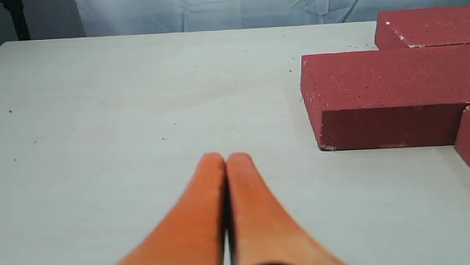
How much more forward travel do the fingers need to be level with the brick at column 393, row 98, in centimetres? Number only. 25.9
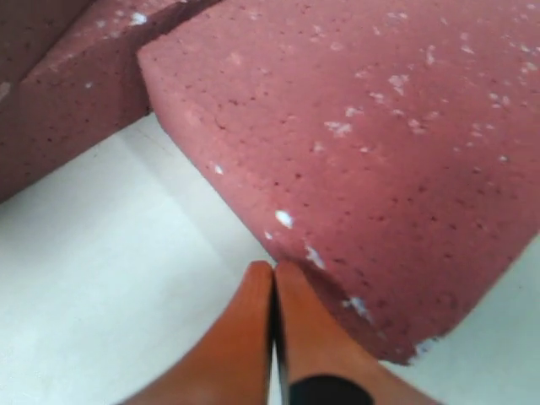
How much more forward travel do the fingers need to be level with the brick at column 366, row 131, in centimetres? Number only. 1.8
